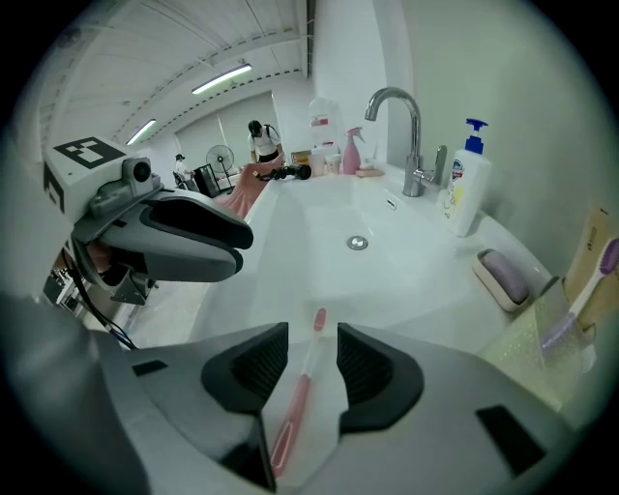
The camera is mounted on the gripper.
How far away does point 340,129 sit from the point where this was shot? roughly 112.3 cm
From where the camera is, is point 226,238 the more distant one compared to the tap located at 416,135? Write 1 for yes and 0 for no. 0
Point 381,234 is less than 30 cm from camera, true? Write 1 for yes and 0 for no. 0
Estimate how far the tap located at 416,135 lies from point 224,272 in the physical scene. roughly 44.7 cm
